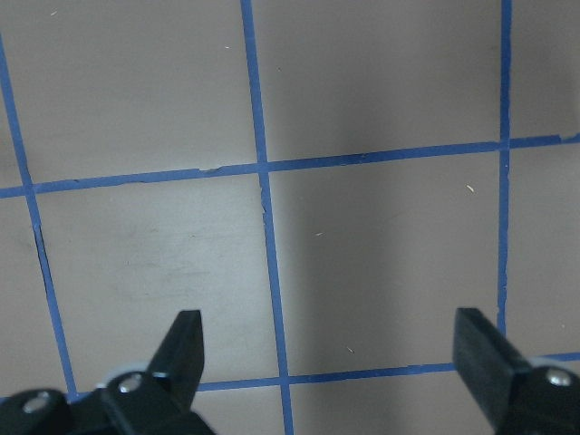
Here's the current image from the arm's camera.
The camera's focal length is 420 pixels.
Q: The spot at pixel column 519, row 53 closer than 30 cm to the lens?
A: No.
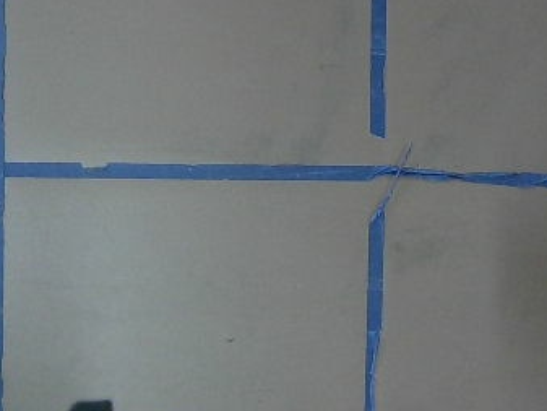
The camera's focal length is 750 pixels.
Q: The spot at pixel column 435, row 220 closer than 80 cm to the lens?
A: Yes.
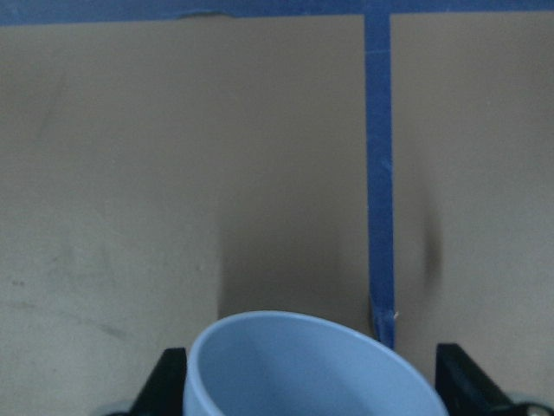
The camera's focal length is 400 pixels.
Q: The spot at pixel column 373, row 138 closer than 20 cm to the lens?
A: Yes.
